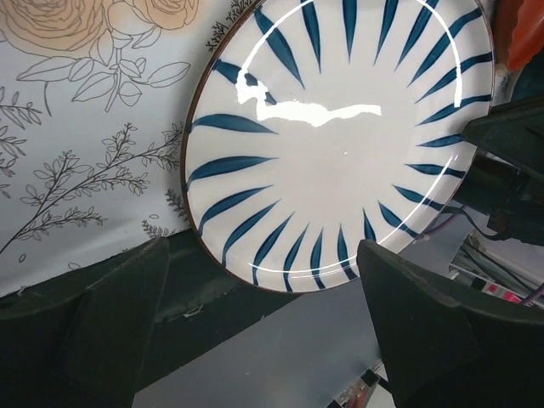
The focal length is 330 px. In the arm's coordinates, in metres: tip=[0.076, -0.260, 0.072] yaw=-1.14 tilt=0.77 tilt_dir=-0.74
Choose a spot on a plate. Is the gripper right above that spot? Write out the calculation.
Plate: at (333, 106)
Going straight down, the gripper lands at: (207, 205)
Gap right in the picture ~ 0.082 m
Gap up in the picture ~ 0.039 m
Picture right, in the arm's axes = (cos(yaw), sin(yaw)) = (cos(-1.14), sin(-1.14)) = (0.418, -0.909)
Picture up, in the arm's axes = (-sin(yaw), cos(yaw)) = (0.909, 0.418)
Move = gap right * picture right + gap up * picture up = 0.082 * (0.418, -0.909) + 0.039 * (0.909, 0.418) = (0.070, -0.058) m
Goal = tip + move = (0.076, -0.260) + (0.070, -0.058) = (0.146, -0.318) m
Distance to move = sqrt(0.070**2 + (-0.058)**2) = 0.091 m
Lined up (within 0.02 m)? 0.091 >= 0.02, so no
